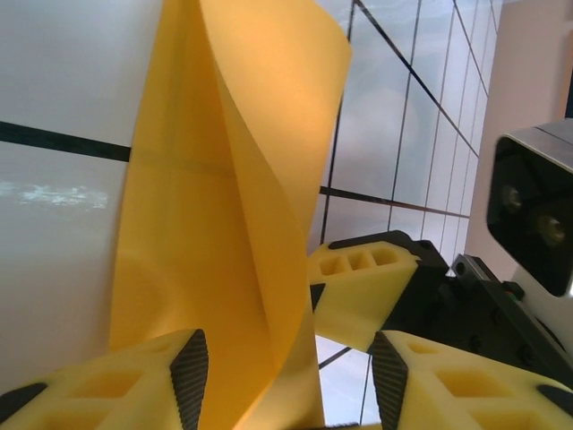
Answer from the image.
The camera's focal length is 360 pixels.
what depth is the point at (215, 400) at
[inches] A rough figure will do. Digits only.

5

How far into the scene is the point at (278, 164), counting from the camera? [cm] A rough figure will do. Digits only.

15

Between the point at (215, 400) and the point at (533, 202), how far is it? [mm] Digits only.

123

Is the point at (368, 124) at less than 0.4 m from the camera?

Yes

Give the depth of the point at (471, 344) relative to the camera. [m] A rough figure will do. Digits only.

0.14

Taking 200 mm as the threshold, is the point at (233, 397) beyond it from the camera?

No

